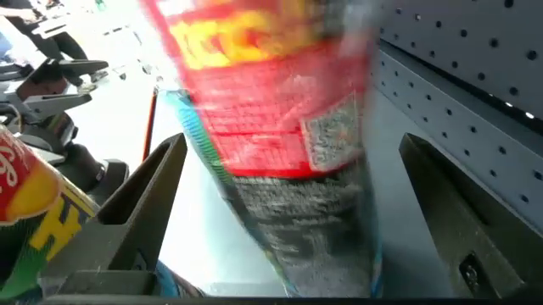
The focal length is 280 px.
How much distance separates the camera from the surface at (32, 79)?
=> 377 millimetres.
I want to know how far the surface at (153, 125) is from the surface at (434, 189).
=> 377 millimetres.
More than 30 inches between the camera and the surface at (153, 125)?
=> No.
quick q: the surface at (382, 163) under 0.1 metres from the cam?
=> No.
